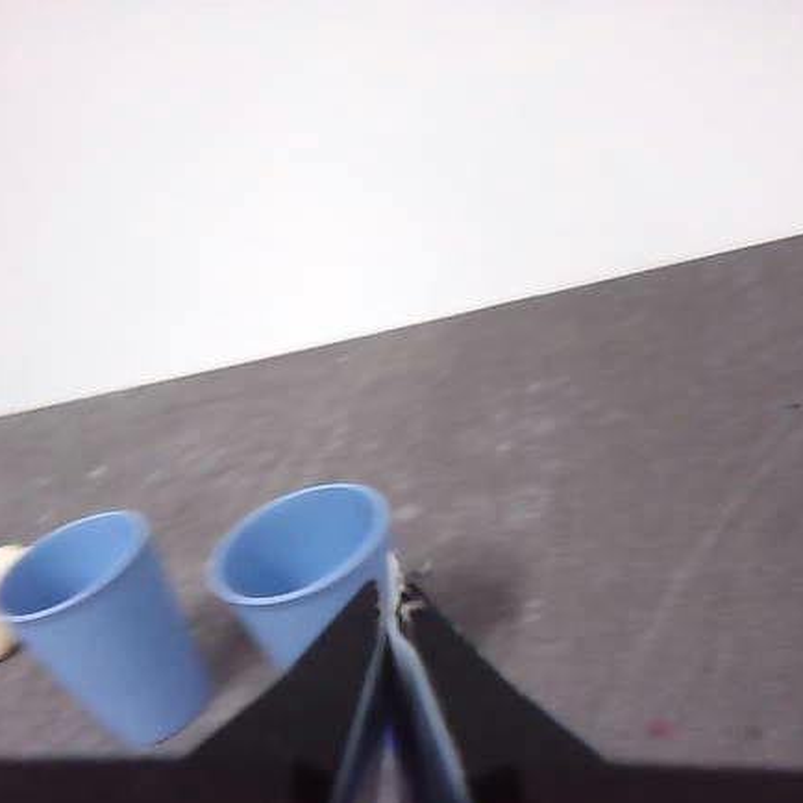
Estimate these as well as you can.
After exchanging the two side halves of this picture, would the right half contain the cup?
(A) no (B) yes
(B)
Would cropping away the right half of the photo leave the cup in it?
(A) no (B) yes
(B)
